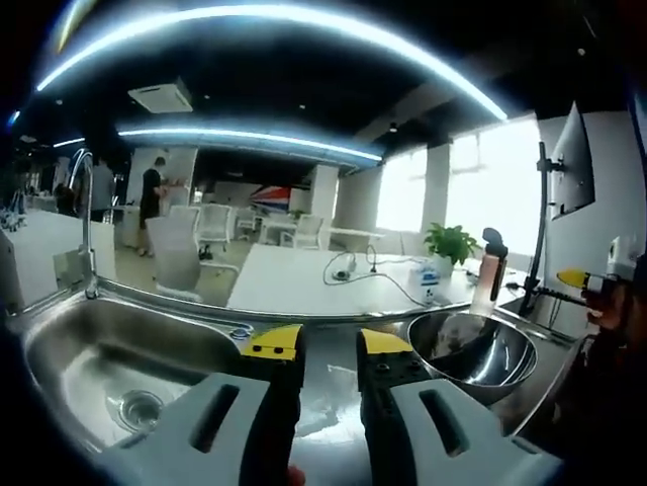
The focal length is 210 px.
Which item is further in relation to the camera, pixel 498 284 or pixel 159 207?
pixel 159 207

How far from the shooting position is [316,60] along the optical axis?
1.950 m

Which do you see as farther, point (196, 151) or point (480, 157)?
point (196, 151)

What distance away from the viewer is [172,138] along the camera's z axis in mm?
3105

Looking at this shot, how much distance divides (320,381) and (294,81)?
10.379 ft

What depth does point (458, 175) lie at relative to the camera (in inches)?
121.53

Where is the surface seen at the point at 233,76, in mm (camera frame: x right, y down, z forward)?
(-1330, -2121, 2109)

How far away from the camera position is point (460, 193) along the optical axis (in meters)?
3.040

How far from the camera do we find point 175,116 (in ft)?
8.792

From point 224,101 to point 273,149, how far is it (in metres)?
1.922

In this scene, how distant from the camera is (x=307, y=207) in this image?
5.778 metres

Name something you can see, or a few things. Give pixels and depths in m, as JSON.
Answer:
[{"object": "potted green plant", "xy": [450, 243], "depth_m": 1.144}, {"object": "steel counter", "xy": [334, 405], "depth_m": 0.196}]

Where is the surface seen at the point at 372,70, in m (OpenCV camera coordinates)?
(0.519, -2.012, 2.064)

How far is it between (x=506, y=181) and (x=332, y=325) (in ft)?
10.363

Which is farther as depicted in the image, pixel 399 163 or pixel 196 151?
pixel 399 163

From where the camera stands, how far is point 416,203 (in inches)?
158.19

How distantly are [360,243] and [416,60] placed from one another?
137.77 inches

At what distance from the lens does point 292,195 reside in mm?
5567
